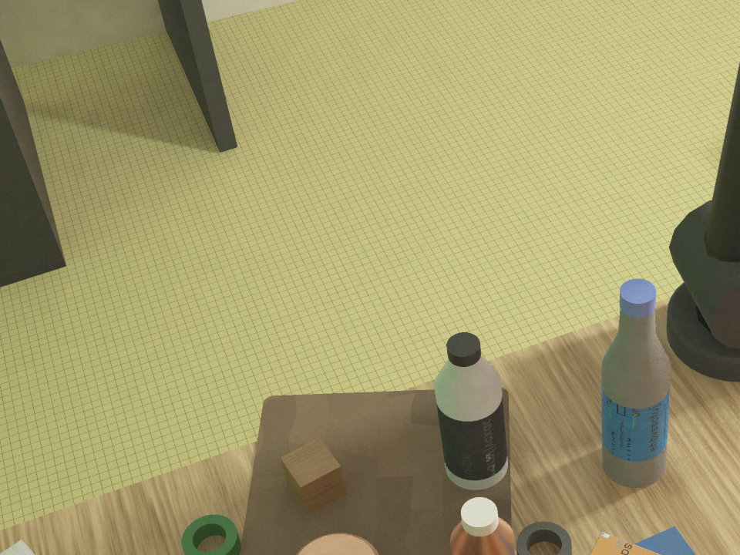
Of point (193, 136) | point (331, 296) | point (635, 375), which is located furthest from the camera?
point (193, 136)

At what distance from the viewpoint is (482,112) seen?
2.92 metres

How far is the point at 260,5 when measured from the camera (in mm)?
3343

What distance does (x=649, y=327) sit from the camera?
3.605ft

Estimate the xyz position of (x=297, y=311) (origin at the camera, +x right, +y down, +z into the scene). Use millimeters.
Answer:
(-142, 65, 2528)

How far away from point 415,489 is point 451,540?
16.1cm

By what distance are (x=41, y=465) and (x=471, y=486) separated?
1.29 meters

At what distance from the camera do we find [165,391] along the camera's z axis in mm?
2417

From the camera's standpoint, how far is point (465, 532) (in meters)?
1.07

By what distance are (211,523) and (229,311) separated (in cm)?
133.8

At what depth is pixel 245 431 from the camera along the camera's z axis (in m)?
2.32

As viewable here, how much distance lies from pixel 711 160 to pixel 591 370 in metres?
1.48

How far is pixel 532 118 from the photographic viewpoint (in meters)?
2.88

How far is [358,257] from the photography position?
261.8 cm

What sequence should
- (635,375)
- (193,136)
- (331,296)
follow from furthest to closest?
1. (193,136)
2. (331,296)
3. (635,375)

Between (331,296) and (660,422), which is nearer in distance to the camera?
(660,422)

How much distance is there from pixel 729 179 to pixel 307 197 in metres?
1.66

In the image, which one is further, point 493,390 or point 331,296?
point 331,296

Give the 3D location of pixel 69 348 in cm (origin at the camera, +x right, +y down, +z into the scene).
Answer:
(-58.5, 13.9, 253.1)

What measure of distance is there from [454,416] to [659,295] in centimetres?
134.9

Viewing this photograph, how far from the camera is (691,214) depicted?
1.29 meters

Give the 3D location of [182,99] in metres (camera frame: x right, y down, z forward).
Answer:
(-0.447, -0.424, 3.098)
